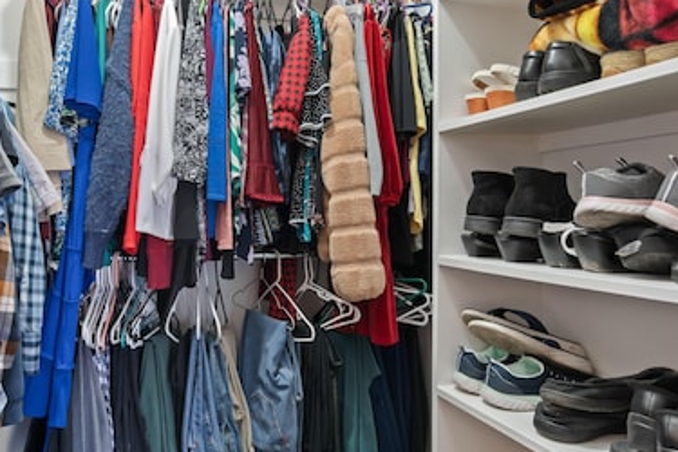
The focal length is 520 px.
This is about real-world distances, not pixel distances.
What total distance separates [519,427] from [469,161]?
60 cm

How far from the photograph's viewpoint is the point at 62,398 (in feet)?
3.66

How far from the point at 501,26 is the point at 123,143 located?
96 cm

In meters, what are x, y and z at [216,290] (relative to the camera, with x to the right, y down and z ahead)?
(-0.40, 0.20, 1.62)

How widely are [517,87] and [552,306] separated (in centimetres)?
59

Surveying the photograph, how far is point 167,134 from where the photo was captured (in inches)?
44.6

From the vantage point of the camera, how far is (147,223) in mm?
1115

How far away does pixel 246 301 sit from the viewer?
1.70 metres

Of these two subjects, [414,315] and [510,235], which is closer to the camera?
[510,235]

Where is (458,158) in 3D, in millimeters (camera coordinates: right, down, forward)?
(279, -167, 1329)

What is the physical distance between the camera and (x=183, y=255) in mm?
1204

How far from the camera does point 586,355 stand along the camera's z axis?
1287mm

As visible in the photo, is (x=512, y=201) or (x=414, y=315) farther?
(x=414, y=315)

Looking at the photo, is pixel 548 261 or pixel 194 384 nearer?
pixel 548 261

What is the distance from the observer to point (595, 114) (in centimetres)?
113

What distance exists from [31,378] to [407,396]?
1031mm

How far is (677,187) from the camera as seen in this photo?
2.71 feet

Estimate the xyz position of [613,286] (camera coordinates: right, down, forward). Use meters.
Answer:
(0.41, 0.09, 0.88)

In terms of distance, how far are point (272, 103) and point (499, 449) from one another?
100cm

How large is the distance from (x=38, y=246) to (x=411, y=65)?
100cm

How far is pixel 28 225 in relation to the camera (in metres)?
0.98
